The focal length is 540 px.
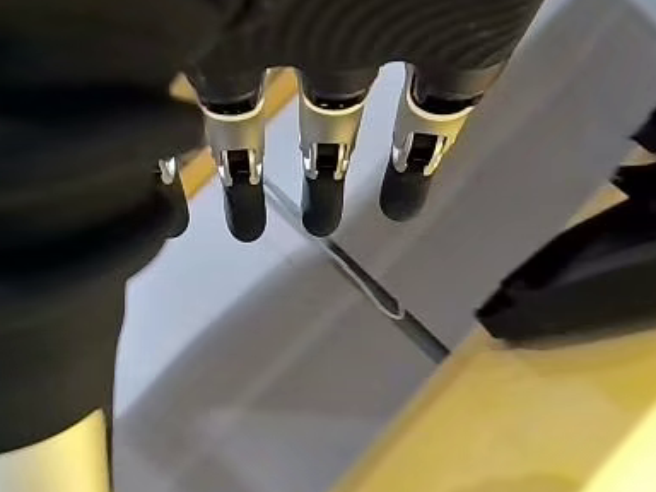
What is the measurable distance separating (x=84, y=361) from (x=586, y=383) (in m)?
0.339

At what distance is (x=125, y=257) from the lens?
2.33 inches

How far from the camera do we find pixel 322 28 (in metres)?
0.084

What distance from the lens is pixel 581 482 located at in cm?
25.9

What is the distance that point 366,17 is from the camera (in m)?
0.084

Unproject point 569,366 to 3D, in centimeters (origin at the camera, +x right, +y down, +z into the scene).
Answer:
(16.3, 8.3, 37.0)

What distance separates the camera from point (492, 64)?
0.106 meters

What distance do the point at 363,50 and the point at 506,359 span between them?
431 mm

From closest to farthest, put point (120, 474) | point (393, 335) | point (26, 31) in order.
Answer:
point (26, 31) < point (120, 474) < point (393, 335)

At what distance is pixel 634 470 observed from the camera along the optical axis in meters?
0.240

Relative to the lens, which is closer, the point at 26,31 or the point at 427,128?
the point at 26,31

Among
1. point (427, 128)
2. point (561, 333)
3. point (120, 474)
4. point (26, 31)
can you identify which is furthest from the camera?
point (120, 474)

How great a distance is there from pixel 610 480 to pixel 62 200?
0.891ft

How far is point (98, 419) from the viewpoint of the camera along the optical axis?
0.221 feet

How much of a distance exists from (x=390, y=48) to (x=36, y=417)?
7.4 centimetres

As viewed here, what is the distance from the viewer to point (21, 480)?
0.062m

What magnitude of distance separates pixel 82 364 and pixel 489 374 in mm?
465

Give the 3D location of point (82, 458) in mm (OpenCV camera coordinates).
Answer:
(-32, 28, 66)

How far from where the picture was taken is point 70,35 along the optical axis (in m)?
0.049

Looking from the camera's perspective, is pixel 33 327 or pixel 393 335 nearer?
pixel 33 327

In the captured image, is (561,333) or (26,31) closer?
(26,31)

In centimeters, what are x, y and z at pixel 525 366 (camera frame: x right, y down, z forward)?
(15.6, 9.6, 43.1)

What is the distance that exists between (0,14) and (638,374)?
33.1cm
